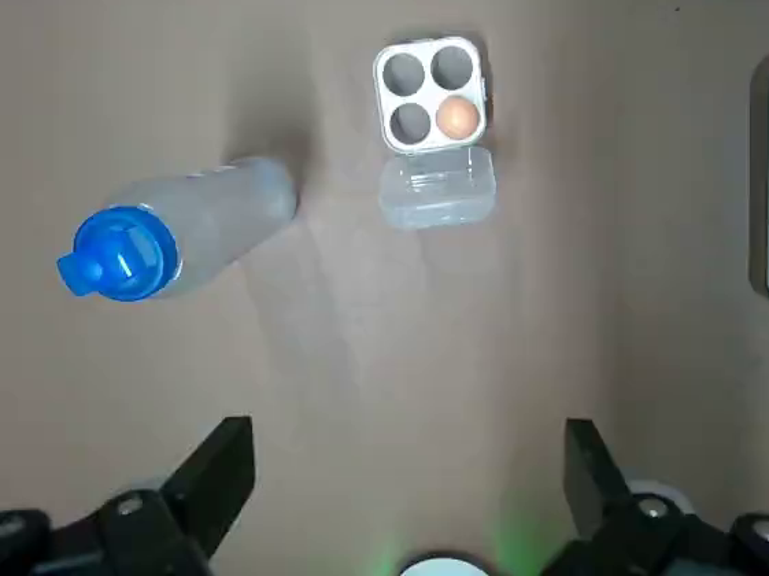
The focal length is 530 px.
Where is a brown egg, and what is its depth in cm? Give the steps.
Pixel: (458, 115)
Opposite edges: (442, 102), (472, 132)
Span in the image = sqrt((472 - 442)^2 + (132 - 102)^2) = 42 px
Actual span: about 4.0 cm
Depth = focal length * actual span / span in the image = 530 * 4.0 / 42 = 50.5 cm
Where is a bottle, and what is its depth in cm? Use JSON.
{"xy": [166, 233], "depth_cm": 34.5}
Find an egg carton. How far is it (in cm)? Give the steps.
Pixel: (418, 74)
Opposite edges: (377, 102), (486, 87)
Span in the image = sqrt((486 - 377)^2 + (102 - 87)^2) = 110 px
Actual span: about 10.6 cm
Depth = focal length * actual span / span in the image = 530 * 10.6 / 110 = 51.1 cm
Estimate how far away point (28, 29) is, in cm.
53.9
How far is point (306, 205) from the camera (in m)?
0.58
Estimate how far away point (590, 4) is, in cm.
51.5
